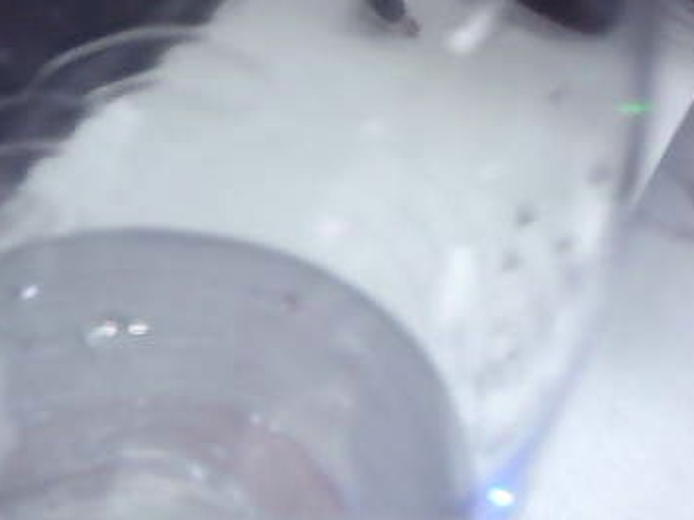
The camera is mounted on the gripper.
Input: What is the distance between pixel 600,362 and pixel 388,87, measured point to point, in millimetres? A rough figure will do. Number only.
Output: 142
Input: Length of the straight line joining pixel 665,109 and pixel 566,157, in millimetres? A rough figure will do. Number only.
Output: 66
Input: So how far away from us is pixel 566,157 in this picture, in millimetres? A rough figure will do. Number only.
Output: 394
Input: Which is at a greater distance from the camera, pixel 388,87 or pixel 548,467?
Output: pixel 388,87
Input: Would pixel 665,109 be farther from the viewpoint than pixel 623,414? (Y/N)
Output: Y
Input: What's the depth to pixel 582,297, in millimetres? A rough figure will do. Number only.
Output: 364
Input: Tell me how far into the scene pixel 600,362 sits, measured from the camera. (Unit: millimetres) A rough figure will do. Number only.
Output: 370
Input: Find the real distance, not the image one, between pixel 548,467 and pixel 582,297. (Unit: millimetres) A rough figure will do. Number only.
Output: 74
